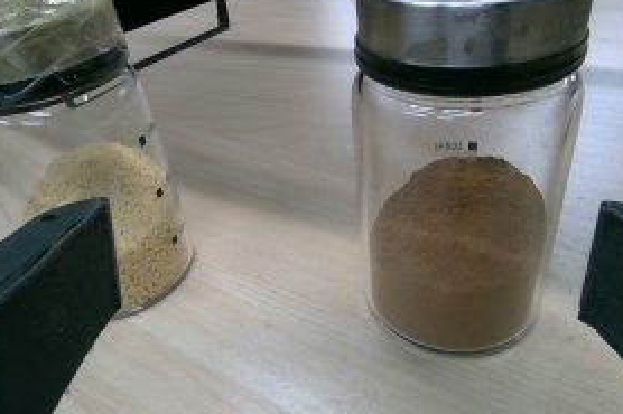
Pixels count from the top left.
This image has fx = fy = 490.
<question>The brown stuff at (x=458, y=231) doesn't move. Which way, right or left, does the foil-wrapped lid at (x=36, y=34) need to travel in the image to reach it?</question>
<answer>Right</answer>
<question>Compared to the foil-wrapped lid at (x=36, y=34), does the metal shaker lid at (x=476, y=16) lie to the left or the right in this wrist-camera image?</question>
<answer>Right</answer>
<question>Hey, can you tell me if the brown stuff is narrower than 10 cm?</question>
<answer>Yes</answer>
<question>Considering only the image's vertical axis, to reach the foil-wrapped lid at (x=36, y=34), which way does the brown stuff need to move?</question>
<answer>Up</answer>
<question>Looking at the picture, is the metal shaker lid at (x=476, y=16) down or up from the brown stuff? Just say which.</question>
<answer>Up</answer>
